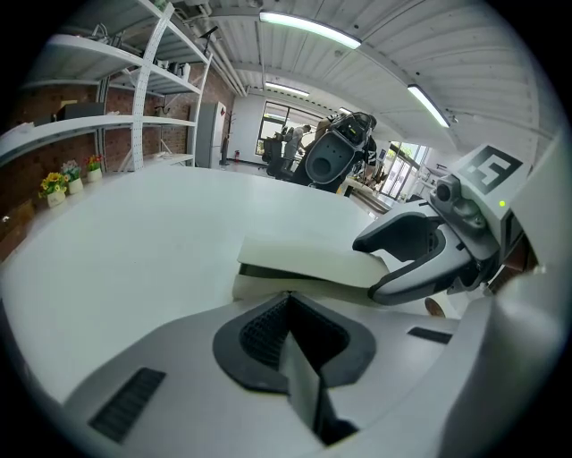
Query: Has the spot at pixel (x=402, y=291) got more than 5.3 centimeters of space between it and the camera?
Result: Yes.
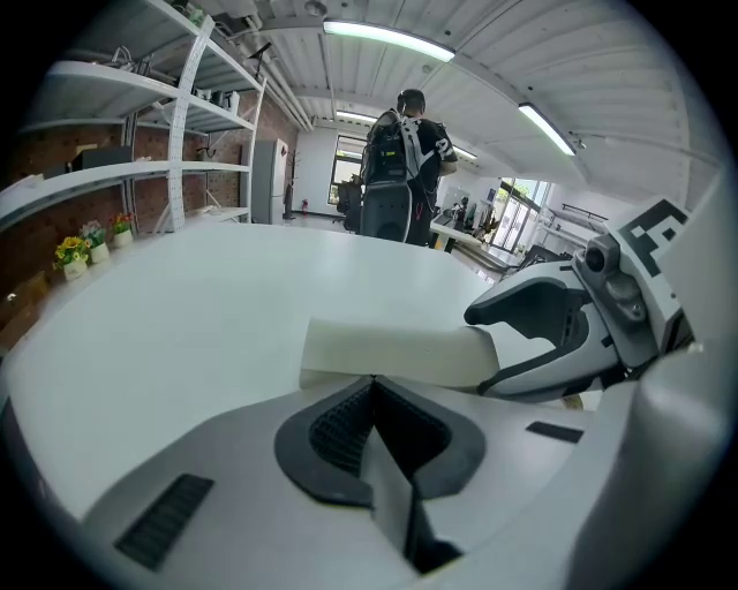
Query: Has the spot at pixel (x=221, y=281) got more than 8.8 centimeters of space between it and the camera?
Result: Yes.
